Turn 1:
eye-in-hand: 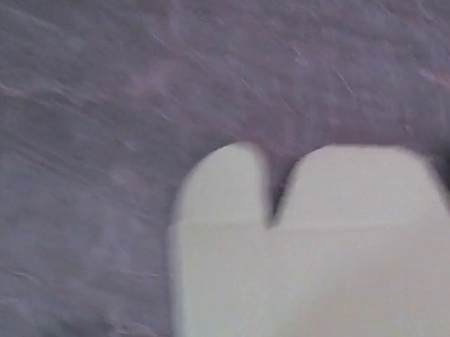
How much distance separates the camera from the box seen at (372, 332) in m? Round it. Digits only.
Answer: 0.21
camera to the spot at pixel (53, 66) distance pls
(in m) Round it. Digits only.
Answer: 0.21
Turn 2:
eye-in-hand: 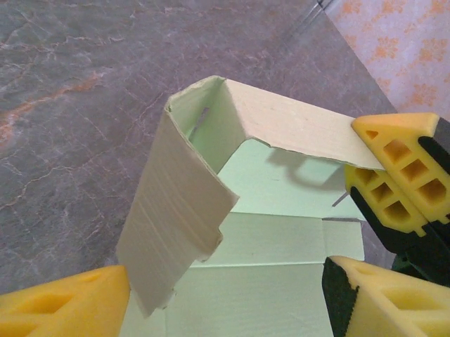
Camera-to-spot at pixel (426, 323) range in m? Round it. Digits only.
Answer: 0.06
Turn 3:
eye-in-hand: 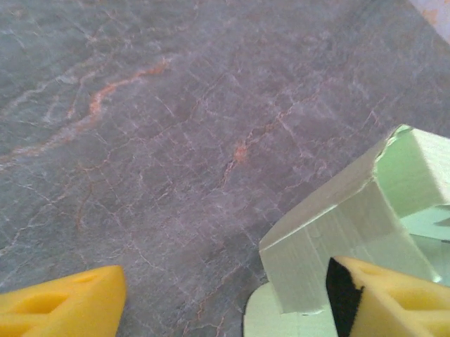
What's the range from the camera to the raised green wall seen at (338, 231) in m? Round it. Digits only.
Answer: 0.12
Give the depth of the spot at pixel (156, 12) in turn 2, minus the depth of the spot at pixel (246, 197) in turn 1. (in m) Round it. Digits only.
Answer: 0.08
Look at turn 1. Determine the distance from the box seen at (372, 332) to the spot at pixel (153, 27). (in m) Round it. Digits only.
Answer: 0.17
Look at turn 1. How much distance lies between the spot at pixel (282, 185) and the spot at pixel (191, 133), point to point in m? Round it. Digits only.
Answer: 0.05
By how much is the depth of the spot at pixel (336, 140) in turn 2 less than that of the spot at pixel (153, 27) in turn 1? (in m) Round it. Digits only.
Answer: 0.10
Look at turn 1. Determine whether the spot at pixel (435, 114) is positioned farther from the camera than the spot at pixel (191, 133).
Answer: Yep.
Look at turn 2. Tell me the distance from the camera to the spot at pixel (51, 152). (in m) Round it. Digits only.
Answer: 0.17
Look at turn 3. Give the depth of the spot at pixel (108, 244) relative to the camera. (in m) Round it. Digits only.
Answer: 0.16
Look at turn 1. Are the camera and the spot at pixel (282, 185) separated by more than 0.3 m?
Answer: Nope.
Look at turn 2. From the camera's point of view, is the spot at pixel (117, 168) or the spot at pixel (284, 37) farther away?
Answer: spot at pixel (284, 37)
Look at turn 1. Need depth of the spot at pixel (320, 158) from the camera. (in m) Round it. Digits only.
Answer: 0.23
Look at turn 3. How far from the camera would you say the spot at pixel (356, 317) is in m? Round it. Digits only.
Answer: 0.07
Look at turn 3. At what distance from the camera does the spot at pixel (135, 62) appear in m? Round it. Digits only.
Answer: 0.23
